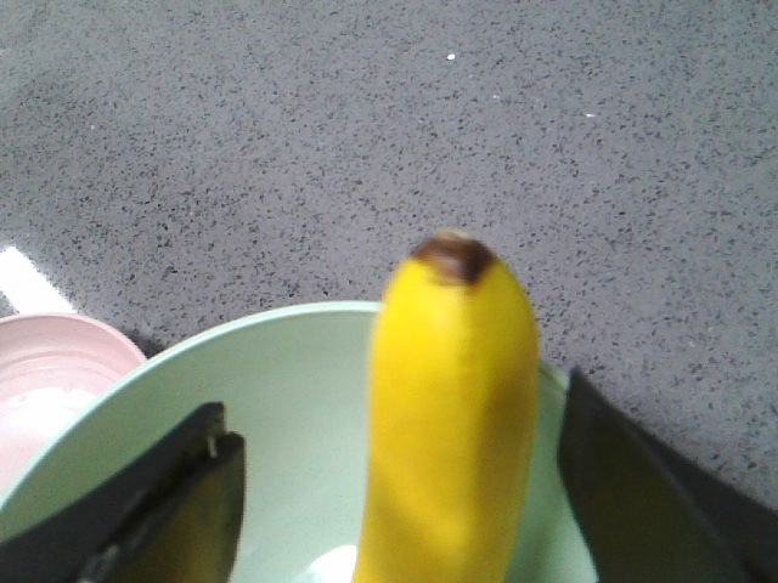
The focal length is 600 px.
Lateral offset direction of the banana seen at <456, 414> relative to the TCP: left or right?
right

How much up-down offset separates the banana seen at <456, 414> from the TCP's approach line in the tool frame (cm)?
0.8 cm up

